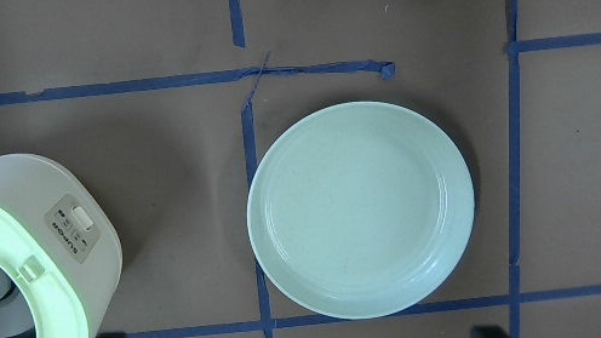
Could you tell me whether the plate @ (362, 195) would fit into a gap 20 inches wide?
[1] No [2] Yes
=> 2
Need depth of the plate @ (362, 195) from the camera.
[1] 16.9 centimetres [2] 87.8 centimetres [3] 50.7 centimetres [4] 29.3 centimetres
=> 3
